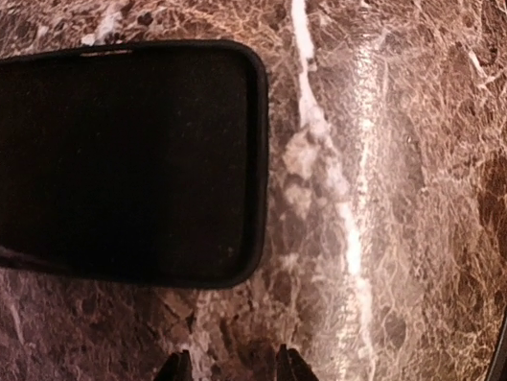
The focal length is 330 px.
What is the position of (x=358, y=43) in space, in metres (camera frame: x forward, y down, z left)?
(0.102, -0.050, -0.037)

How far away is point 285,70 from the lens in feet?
0.34

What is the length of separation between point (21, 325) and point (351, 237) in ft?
0.44

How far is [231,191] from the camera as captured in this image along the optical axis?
4.04 inches

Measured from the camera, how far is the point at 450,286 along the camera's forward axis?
105 millimetres

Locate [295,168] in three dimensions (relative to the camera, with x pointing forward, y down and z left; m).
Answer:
(0.103, -0.007, -0.013)

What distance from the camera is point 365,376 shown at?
0.10m

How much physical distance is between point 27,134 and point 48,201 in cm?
2.7

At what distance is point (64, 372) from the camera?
0.343 feet

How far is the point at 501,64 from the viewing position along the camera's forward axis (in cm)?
10.2

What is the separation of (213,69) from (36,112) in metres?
0.07

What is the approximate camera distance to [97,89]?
0.10m

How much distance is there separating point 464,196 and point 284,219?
0.07 meters

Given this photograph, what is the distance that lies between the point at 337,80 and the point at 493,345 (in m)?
0.13

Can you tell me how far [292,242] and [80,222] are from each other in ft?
0.24

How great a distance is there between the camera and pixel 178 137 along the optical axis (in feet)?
0.33

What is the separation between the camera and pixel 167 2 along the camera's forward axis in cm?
10.2

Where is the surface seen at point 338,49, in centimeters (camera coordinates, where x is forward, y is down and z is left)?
(10.3, -4.7, -2.9)
